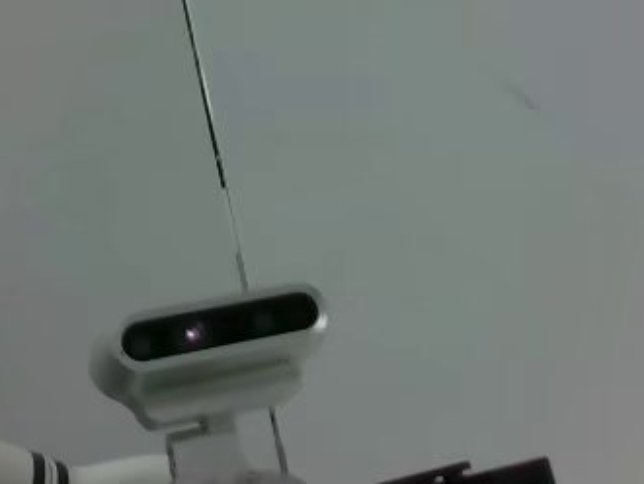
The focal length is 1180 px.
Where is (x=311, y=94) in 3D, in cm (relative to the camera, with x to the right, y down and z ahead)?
(-0.8, -10.5, 84.0)

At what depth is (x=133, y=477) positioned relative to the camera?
0.50 m

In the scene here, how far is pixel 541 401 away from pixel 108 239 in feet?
1.06

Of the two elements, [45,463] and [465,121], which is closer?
[45,463]

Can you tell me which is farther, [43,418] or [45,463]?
[43,418]

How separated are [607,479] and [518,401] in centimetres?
8.2

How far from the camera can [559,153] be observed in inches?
34.00

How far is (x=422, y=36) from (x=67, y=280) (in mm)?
308

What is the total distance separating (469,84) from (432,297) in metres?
0.16

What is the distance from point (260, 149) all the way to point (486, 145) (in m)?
0.17

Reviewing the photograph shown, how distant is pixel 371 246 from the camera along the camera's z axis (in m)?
0.83

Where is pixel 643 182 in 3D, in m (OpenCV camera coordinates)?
(0.233, -0.044, 0.870)

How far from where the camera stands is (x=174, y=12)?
830 millimetres

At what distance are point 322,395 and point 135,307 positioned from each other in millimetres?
142

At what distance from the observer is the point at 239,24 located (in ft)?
2.75

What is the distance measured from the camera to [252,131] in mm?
830

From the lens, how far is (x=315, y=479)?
0.81 metres

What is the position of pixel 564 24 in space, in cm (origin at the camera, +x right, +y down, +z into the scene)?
(17.9, -16.1, 87.5)

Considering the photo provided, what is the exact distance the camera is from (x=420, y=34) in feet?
2.81

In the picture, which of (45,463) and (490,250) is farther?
(490,250)

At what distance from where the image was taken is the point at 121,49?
821mm
